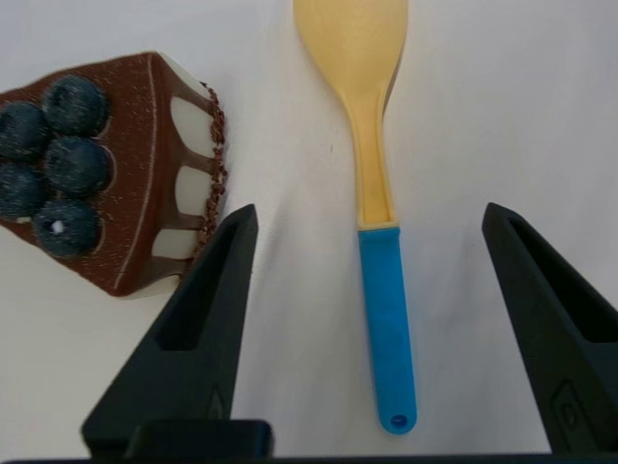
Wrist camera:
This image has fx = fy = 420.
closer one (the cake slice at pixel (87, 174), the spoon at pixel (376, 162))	the cake slice
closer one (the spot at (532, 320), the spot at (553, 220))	the spot at (532, 320)
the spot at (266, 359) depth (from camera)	16 centimeters
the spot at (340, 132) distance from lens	16 centimeters
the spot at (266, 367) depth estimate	16 centimeters
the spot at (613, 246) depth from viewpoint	15 centimeters
